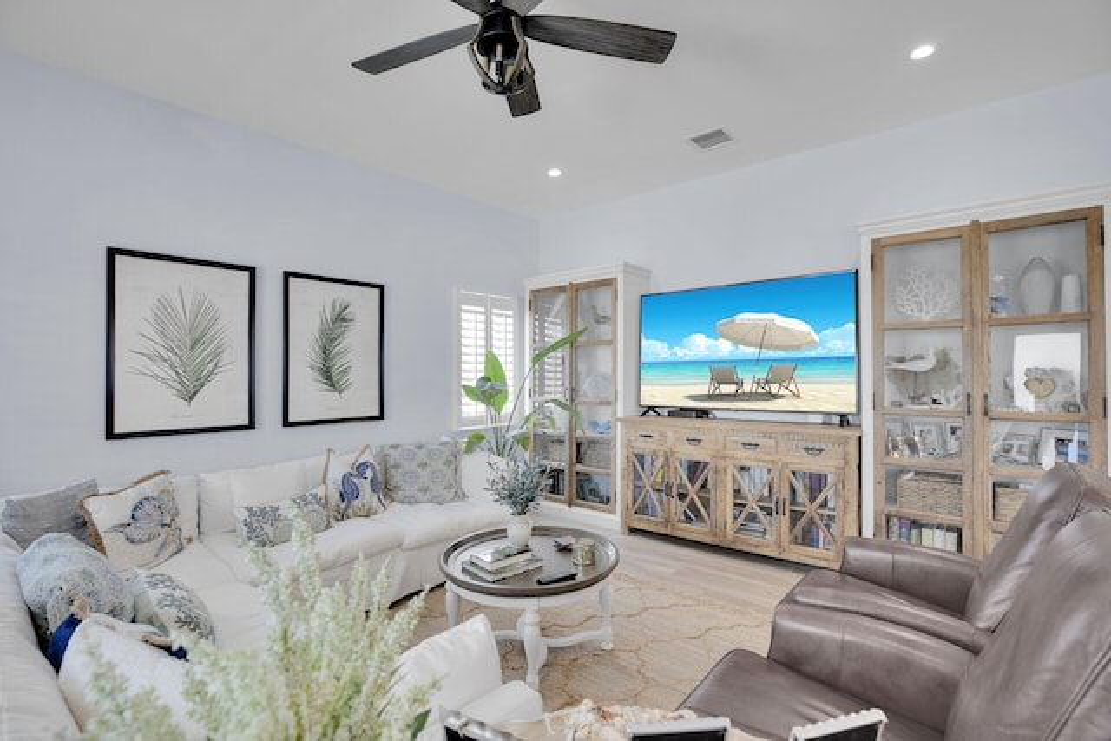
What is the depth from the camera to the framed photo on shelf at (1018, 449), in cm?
288.3
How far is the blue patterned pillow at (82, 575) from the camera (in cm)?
134.2
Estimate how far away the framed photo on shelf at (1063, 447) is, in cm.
276.0
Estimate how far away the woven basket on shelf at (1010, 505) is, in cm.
288.2
